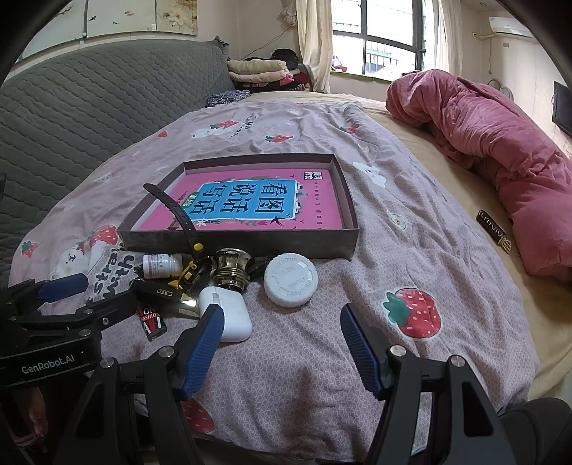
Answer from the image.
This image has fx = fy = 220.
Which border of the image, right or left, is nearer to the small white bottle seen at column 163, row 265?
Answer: Left.
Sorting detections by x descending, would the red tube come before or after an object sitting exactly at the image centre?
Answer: After.
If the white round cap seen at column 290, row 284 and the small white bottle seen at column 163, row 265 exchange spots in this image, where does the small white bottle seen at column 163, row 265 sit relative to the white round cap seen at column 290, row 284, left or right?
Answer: Right.
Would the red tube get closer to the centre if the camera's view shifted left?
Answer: Yes.
